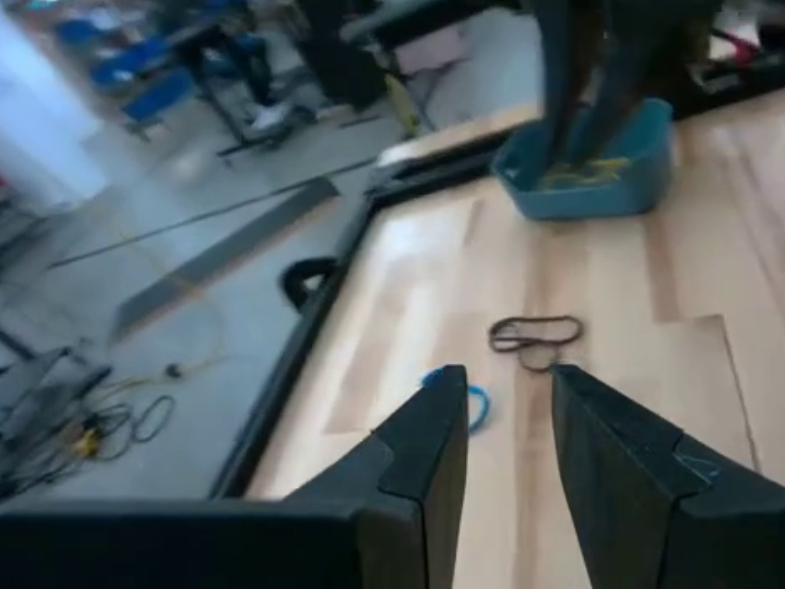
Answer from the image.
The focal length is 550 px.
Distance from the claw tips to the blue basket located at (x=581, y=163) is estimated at 17cm.
